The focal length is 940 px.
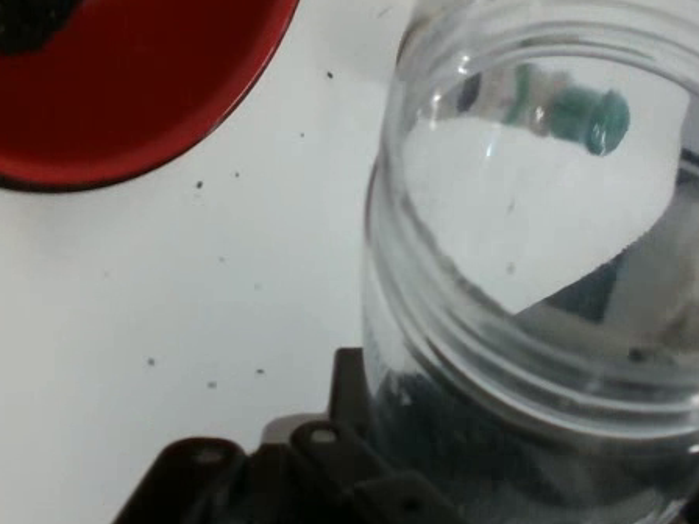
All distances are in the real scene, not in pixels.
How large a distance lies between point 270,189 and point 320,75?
0.052 m

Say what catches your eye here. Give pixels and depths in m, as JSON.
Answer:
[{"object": "bowl", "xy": [166, 80], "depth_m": 0.272}]

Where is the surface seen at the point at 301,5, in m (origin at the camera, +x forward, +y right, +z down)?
(0.375, -0.019, -0.101)

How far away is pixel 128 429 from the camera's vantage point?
0.383 metres

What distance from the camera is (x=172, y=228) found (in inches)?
14.22

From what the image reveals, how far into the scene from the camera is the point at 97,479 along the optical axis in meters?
0.380

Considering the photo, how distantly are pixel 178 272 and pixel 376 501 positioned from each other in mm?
269

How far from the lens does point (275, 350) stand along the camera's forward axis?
0.444 m

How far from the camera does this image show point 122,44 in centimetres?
27.8

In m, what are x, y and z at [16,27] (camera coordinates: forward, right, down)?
(0.265, -0.092, -0.065)

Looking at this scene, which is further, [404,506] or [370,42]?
[370,42]

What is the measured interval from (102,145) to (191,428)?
0.195m

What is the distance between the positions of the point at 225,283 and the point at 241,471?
10.33 inches

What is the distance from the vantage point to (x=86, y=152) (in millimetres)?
246

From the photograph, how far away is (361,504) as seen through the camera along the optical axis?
0.116 metres

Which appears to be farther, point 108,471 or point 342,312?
point 342,312

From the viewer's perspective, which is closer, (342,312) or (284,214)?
(284,214)

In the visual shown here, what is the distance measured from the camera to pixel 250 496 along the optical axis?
13.9cm
